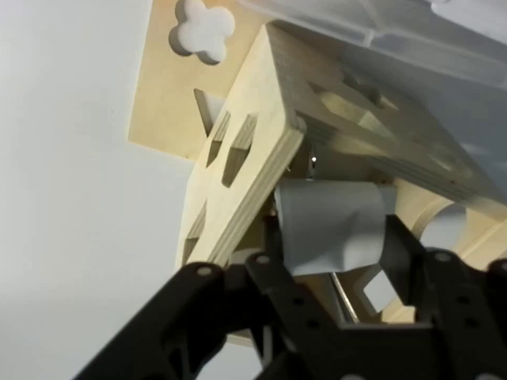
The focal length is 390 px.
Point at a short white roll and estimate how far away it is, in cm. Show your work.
Pixel: (330, 227)
Endpoints: (281, 227), (384, 219)
Size in the image = sqrt((384 - 281)**2 + (227 - 219)**2) = 103 px
Real size ~ 4.2 cm
Depth = focal length * real size / size in the image = 390 * 4.2 / 103 = 15.9 cm
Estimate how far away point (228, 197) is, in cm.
16.5
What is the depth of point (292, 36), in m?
0.232
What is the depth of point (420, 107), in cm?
25.2
